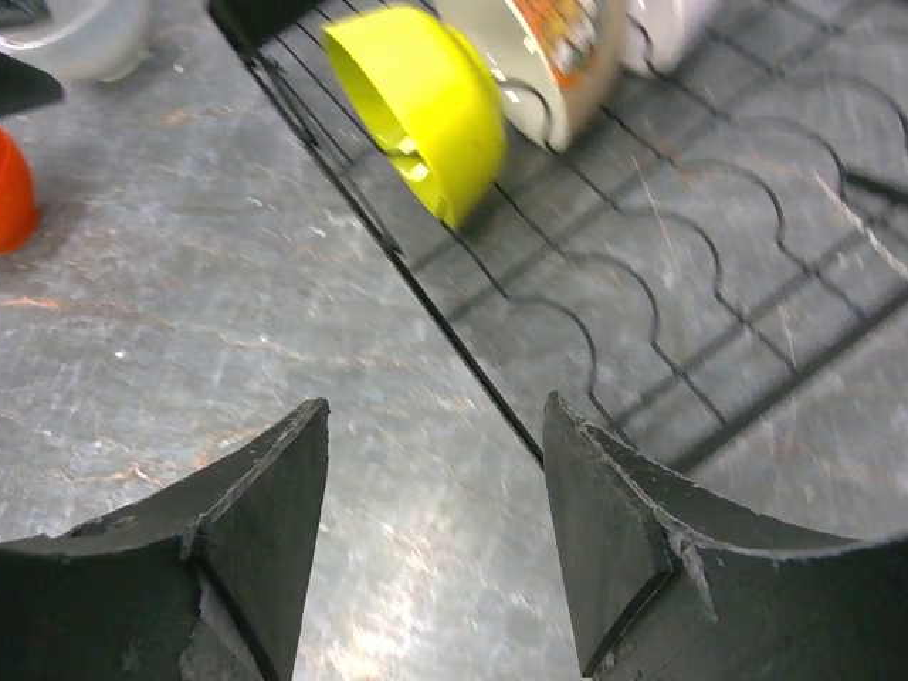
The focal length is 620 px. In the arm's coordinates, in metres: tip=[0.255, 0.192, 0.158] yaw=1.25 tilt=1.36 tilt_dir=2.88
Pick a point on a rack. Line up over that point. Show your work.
Rack: at (684, 258)
Going straight down, the gripper lands at: (528, 519)
Error right in the image ~ 0.087 m
Error up in the image ~ 0.122 m
Image right, in the arm's axes = (cos(yaw), sin(yaw)) = (cos(1.25), sin(1.25)) = (0.315, 0.949)
Image up, in the arm's axes = (-sin(yaw), cos(yaw)) = (-0.949, 0.315)
Move = error right * image right + error up * image up = 0.087 * (0.315, 0.949) + 0.122 * (-0.949, 0.315) = (-0.088, 0.121) m
New position = tip + move = (0.255, 0.192) + (-0.088, 0.121) = (0.167, 0.313) m
Distance to move = sqrt((-0.088)**2 + 0.121**2) = 0.150 m
Lined up already (within 0.02 m)? 0.150 >= 0.02, so no
